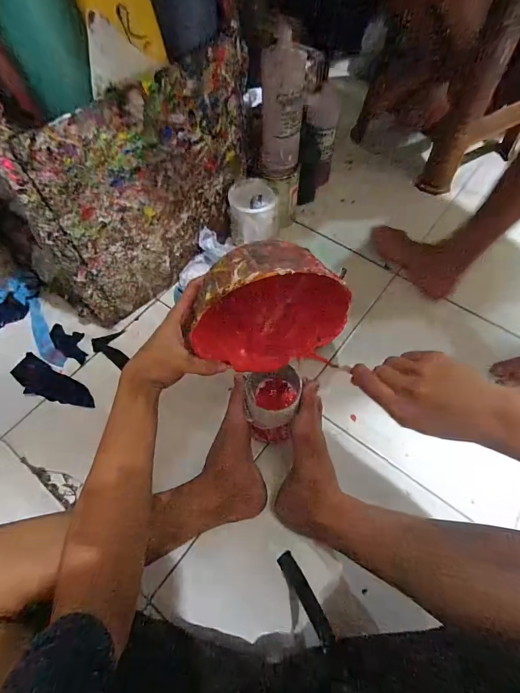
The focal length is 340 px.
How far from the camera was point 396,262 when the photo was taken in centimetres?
80.0

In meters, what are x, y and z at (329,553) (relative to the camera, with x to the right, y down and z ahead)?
(0.108, 0.323, 0.528)

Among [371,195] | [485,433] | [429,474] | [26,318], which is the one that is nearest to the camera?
[485,433]

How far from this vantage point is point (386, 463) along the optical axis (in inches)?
23.62

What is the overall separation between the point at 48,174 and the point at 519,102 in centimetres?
116.5

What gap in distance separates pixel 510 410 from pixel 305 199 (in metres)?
0.78

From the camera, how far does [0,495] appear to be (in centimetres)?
59.5

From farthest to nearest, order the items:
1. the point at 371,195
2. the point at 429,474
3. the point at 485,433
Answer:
the point at 371,195
the point at 429,474
the point at 485,433

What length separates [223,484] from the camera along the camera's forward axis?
0.50 meters

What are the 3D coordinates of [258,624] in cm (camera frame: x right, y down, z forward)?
(-0.3, 40.5, 49.2)

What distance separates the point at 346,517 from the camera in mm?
444

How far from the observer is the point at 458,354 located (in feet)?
2.53

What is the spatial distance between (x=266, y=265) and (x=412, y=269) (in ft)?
1.99

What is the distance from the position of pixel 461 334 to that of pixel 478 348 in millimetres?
45

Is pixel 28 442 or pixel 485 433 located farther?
pixel 28 442

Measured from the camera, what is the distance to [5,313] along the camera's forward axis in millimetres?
743

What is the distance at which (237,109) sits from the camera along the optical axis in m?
0.63

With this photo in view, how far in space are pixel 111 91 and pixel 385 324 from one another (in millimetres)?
705

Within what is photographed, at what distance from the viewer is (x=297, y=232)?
0.88 metres

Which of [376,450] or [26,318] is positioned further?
[26,318]

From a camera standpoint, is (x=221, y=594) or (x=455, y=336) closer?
(x=221, y=594)

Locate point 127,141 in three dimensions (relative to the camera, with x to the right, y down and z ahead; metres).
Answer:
(-0.194, -0.300, 0.496)

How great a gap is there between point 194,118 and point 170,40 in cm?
10.6
